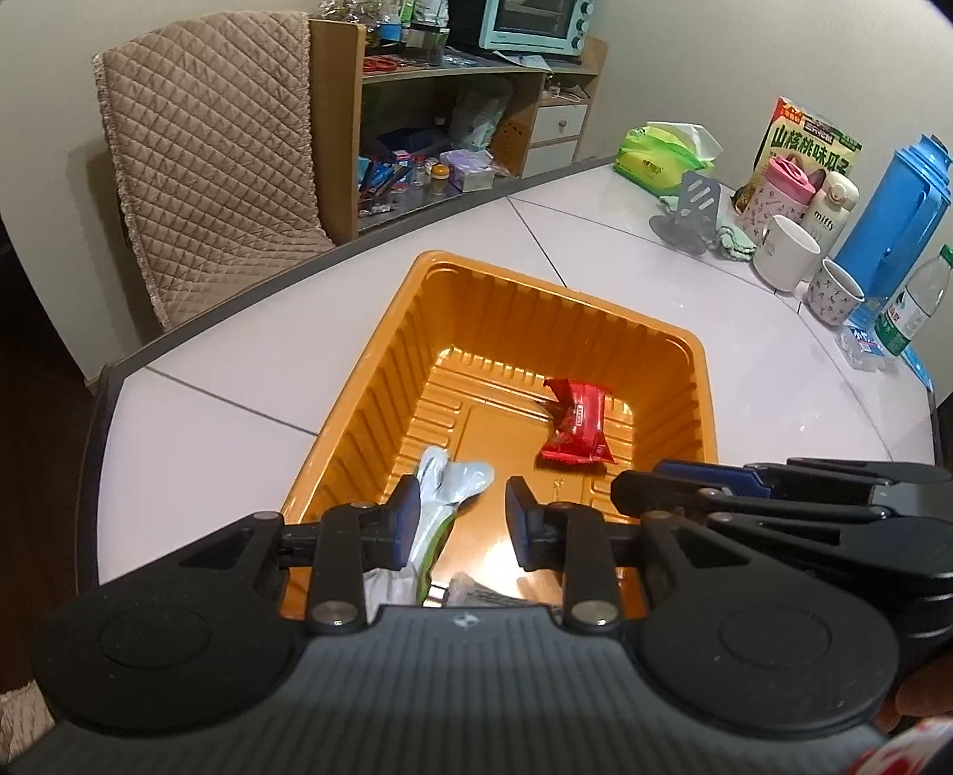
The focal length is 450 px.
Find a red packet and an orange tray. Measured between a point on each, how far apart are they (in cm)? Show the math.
Red packet: at (577, 440), depth ≈ 27.3 cm
Orange tray: at (454, 364), depth ≈ 32.9 cm
Offset across the image ≈ 9.3 cm
Depth offset = 32.9 - 27.3 = 5.6 cm
Straight-line distance = √(offset across the image² + depth offset²) = √(9.3² + 5.6²) = 10.9 cm
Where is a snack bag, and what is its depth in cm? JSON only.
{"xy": [799, 135], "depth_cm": 50.9}
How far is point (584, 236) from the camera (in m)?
0.488
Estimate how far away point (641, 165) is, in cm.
60.1
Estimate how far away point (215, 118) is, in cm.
64.6
